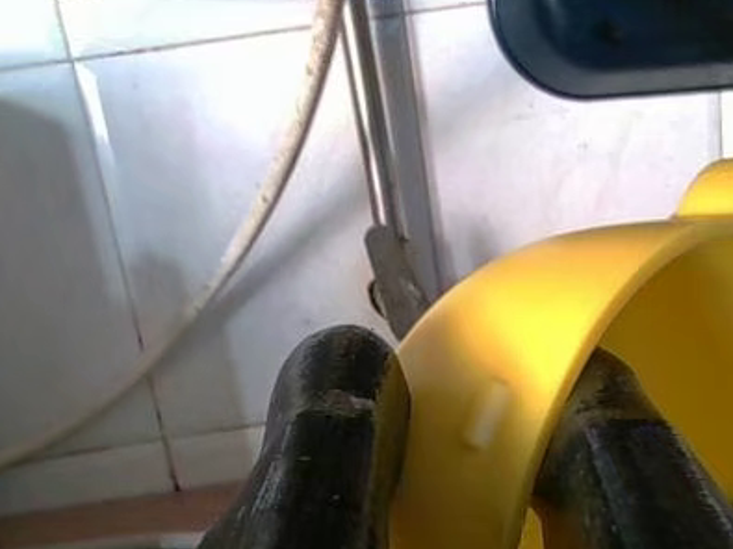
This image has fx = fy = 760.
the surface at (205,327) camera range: 18.5 in
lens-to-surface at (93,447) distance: 18.9 in
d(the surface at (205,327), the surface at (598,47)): 11.2 in
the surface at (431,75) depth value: 17.8 in
